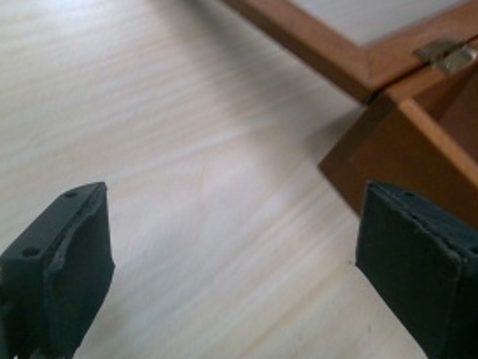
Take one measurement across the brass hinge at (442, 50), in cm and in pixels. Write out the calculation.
True size: about 1.7 cm
Opposite edges: (427, 43), (468, 64)
Size in the image = sqrt((468 - 427)^2 + (64 - 43)^2) = 46 px
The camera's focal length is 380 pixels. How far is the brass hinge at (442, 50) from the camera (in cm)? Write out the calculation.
Distance from the camera = focal length * true size / size in the image = 380 * 1.7 / 46 = 14.0 cm
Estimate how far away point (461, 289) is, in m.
0.065
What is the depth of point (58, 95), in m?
0.165
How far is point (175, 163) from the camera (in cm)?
16.0
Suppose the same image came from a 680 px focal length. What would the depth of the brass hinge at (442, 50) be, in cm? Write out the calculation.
Distance from the camera = focal length * true size / size in the image = 680 * 1.7 / 46 = 25.1 cm
